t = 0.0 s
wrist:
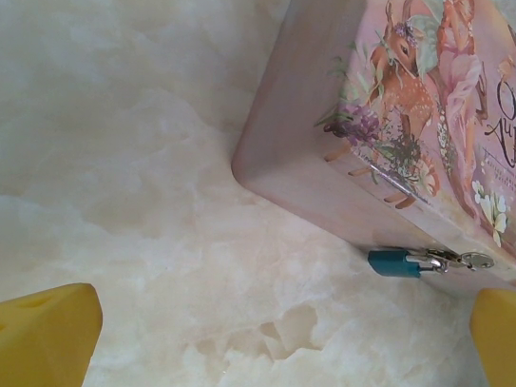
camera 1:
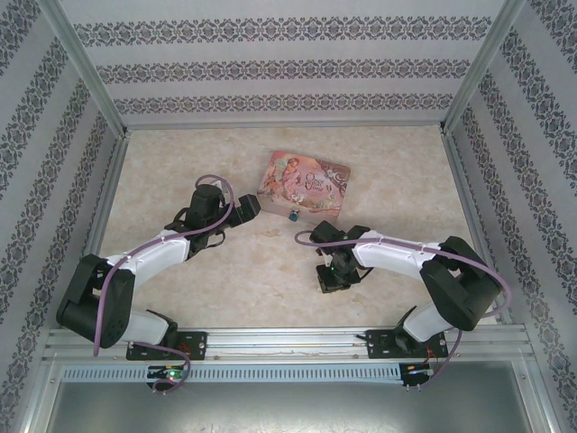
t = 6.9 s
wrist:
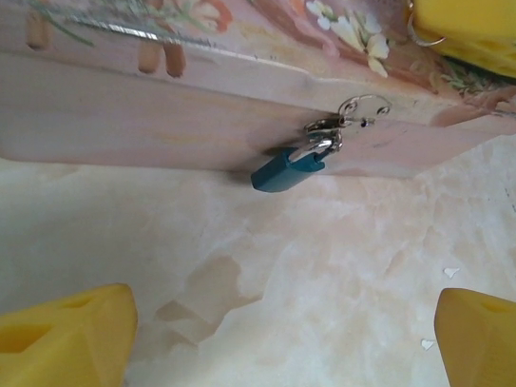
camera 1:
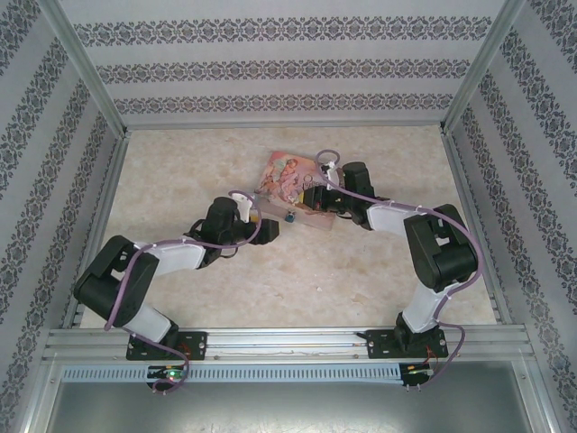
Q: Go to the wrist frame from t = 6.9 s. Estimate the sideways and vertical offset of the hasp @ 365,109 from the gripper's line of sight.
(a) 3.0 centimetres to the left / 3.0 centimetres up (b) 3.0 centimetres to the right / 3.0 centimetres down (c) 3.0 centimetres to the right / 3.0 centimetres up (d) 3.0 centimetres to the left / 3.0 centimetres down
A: c
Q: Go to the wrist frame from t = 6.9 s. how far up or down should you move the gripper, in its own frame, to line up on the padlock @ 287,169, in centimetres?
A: 0.2 centimetres up
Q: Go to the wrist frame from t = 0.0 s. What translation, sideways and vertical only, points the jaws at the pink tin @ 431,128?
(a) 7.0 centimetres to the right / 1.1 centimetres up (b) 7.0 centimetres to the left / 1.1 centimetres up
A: a
